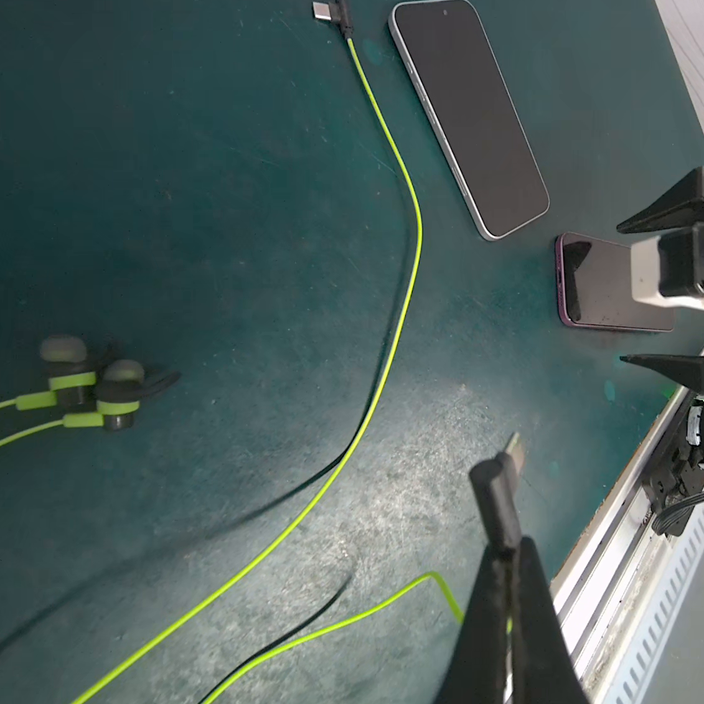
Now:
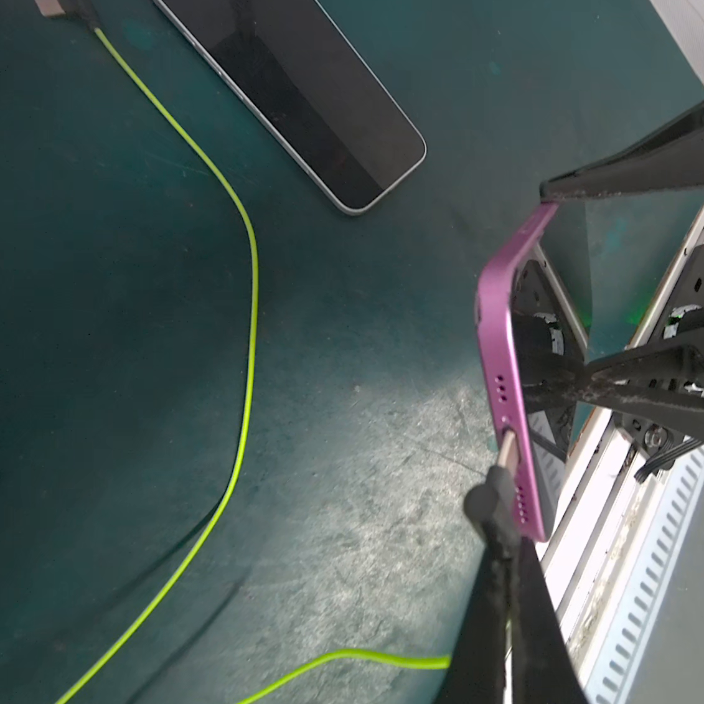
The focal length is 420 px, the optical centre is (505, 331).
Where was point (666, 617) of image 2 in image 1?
[658, 682]
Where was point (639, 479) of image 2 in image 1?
[656, 538]
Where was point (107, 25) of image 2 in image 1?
[356, 38]
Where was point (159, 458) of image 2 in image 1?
[305, 399]
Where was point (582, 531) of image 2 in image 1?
[604, 578]
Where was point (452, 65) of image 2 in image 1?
[574, 146]
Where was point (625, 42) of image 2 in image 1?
[690, 169]
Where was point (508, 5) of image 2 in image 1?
[618, 115]
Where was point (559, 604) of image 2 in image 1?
[576, 642]
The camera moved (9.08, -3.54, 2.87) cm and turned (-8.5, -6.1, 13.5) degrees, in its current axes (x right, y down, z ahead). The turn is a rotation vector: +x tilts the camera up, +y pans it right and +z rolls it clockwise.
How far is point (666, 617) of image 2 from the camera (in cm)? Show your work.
Match in image 1: (658, 682)
Lens distortion: small, but non-square pixels can throw off triangulation
Depth by eye ≈ 33.4 cm
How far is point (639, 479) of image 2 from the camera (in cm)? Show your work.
Match in image 1: (656, 538)
Lens distortion: small, but non-square pixels can throw off triangulation
Depth by eye ≈ 33.2 cm
